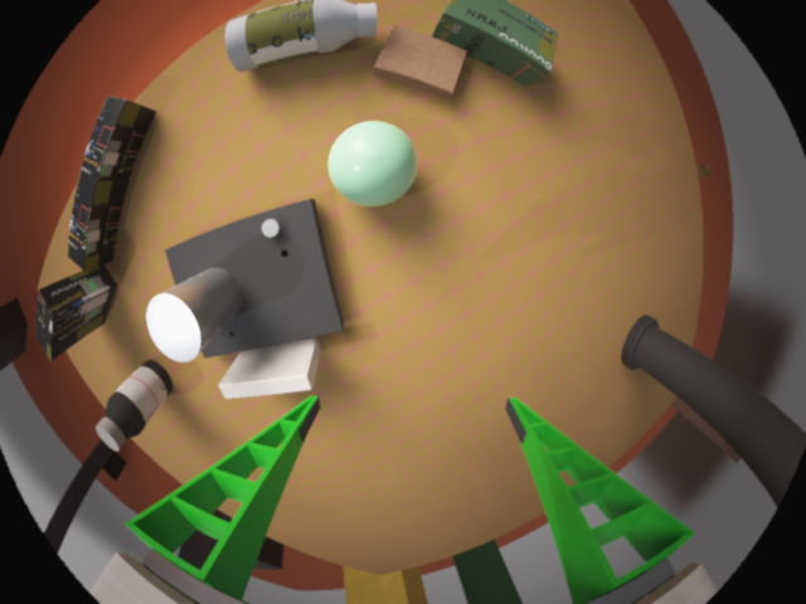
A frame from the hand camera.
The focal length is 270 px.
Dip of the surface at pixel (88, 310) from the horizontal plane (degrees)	90 deg
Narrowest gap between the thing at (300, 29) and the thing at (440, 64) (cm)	1 centimetre
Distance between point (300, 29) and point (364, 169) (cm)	12 centimetres
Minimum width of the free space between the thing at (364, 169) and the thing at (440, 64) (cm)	5 centimetres
